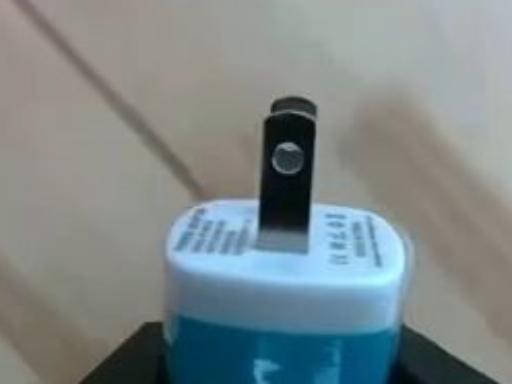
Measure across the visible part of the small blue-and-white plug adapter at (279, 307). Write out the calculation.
Real span ~ 2.9 cm
Edge pixels: (165, 291), (398, 325)
Span in the image = sqrt((398 - 165)**2 + (325 - 291)**2) = 235 px
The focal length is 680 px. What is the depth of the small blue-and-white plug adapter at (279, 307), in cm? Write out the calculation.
Distance = focal length * real span / span in the image = 680 * 2.9 / 235 = 8.4 cm
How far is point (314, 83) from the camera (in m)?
0.130
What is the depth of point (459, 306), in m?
0.127
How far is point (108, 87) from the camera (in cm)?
12.9
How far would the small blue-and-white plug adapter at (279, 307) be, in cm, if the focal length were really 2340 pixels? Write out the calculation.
Distance = focal length * real span / span in the image = 2340 * 2.9 / 235 = 28.9 cm
